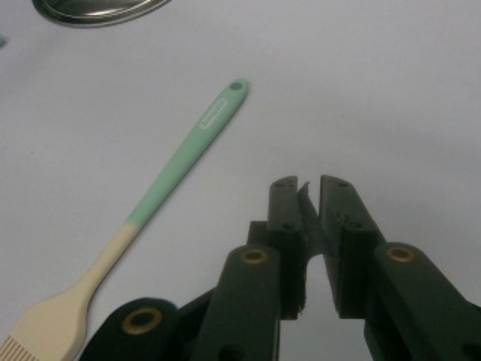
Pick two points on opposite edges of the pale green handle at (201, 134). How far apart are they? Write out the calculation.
Actual span ≈ 11.3 cm
Edge pixels: (131, 223), (245, 80)
Span in the image = √((245 − 131)² + (223 − 80)²) = 183 px
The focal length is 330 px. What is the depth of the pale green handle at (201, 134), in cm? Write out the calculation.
Distance = focal length × actual span ÷ span in the image = 330 × 11.3 ÷ 183 = 20.4 cm
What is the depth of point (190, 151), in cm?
19.1
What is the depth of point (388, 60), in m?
0.22
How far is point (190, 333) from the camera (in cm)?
6.2
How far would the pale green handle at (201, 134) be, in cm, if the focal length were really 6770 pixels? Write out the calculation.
Distance = focal length × actual span ÷ span in the image = 6770 × 11.3 ÷ 183 = 418.0 cm
